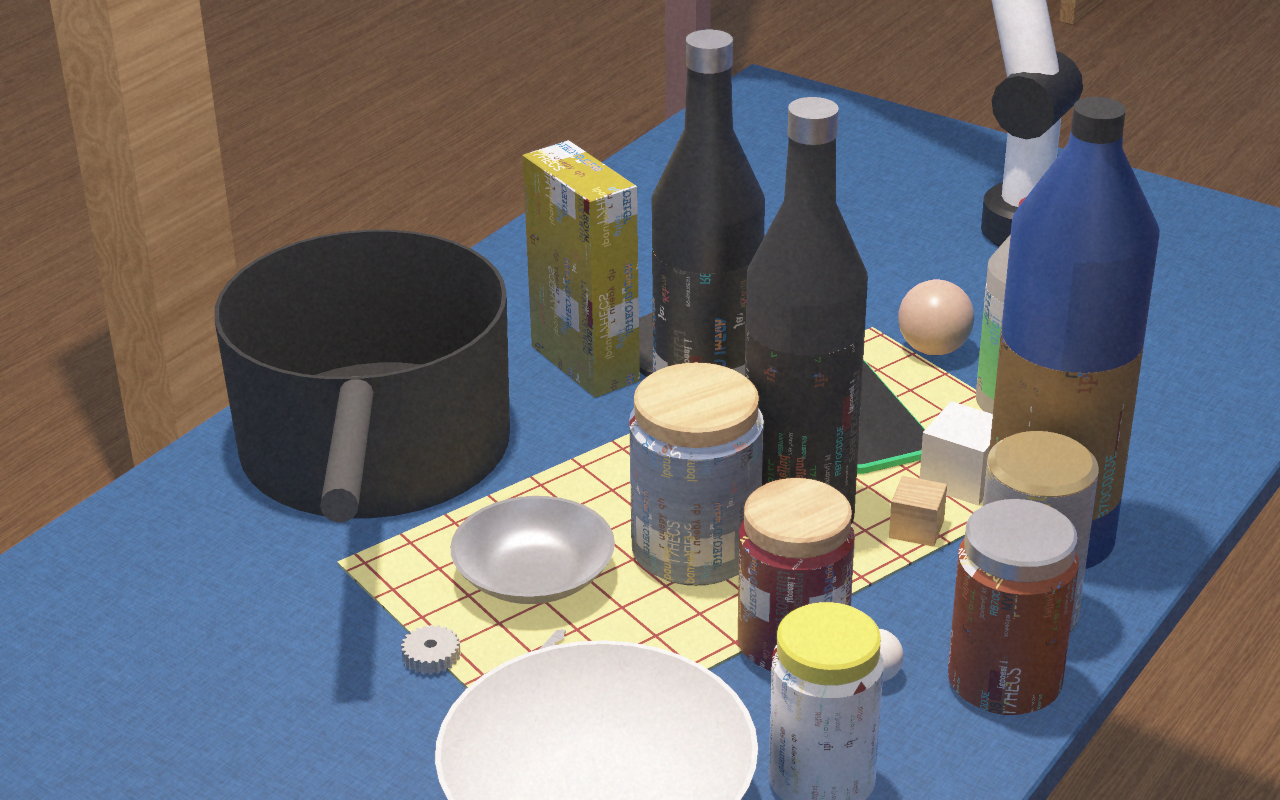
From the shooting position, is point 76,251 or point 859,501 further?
point 76,251

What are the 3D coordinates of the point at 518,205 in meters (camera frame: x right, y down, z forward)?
(-0.217, -0.347, 3.705)

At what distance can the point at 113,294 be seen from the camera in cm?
263.4

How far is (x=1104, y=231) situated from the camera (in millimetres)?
1220

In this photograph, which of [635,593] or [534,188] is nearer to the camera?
[635,593]

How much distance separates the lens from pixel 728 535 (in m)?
1.320

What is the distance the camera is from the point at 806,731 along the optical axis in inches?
44.78

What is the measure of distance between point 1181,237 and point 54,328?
7.103 ft

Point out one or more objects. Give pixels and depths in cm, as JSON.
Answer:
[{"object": "gear", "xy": [431, 649], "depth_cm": 128.0}, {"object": "block", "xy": [958, 451], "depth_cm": 139.9}]

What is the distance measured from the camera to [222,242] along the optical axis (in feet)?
8.706

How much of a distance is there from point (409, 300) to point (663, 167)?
1.246 feet

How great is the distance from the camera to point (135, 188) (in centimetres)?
250.1

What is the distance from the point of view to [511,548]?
1372mm

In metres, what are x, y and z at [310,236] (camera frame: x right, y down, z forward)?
(-0.574, -0.285, 3.620)

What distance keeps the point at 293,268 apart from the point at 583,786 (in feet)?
1.632

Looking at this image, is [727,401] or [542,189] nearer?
[727,401]

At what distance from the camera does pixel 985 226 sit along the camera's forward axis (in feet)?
5.629

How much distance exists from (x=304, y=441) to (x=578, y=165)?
0.284 metres
